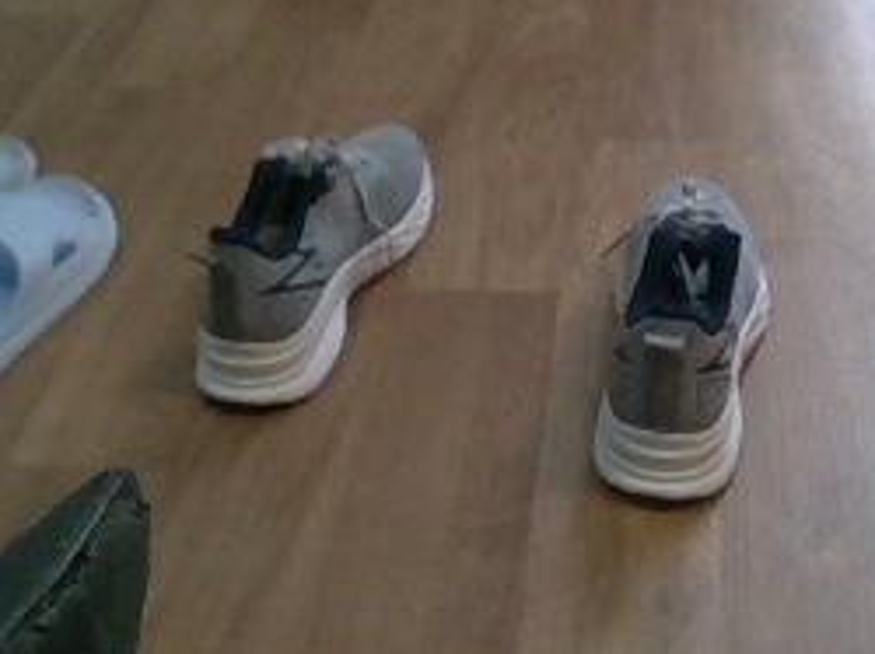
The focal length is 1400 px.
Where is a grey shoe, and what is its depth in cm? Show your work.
Location: (337, 211)
Opposite edges: (235, 214), (351, 292)
Span in pixels = √((351 - 235)² + (292 - 214)²) = 140 px
Physical span ≈ 8.7 cm
Distance from the camera = focal length × physical span / span in pixels = 1400 × 8.7 / 140 = 87.0 cm
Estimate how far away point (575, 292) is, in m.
0.935
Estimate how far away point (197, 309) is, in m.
0.929
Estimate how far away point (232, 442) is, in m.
0.821
